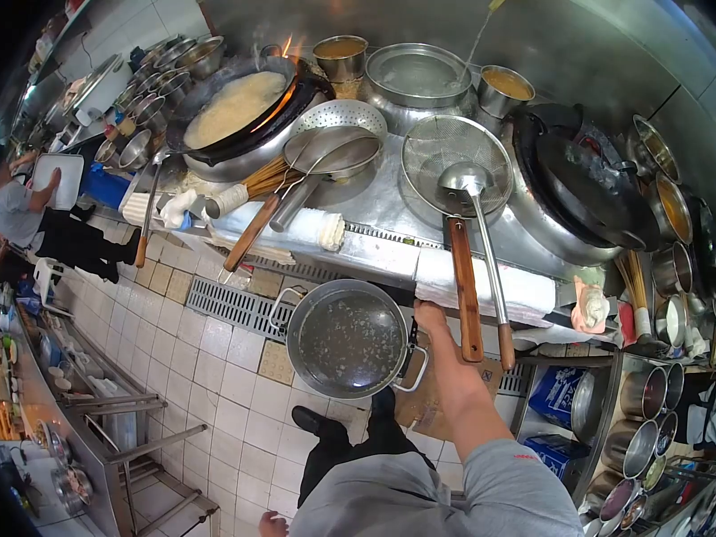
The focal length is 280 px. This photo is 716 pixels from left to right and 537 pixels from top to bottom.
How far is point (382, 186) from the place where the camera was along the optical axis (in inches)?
27.57

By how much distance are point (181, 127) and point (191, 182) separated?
0.20 meters

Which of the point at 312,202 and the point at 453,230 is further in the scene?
the point at 312,202

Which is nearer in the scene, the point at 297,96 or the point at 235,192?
the point at 235,192

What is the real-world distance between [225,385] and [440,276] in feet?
4.36

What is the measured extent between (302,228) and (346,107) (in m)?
0.42

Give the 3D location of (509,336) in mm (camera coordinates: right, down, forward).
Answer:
(287, 129, 455)

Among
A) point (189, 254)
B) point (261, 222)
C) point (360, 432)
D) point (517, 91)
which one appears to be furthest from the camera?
point (189, 254)

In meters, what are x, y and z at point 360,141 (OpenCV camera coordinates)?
(0.003, -0.309, 0.618)

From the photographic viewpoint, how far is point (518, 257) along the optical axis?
0.62 m

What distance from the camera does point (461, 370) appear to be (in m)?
0.40

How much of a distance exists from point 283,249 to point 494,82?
2.751 ft

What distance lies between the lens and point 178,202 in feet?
1.94

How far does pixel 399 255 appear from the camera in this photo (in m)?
0.59

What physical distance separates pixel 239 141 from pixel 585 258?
1.02 meters

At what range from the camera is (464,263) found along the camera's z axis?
1.663 ft

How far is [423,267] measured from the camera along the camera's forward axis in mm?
531

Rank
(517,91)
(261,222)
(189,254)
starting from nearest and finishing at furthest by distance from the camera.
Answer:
(261,222) < (517,91) < (189,254)

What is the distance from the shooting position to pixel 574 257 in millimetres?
581

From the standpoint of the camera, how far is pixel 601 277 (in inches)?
22.60

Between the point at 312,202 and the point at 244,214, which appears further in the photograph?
the point at 312,202

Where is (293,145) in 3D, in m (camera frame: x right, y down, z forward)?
(-0.163, -0.302, 0.615)

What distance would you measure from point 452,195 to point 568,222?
31.6 centimetres
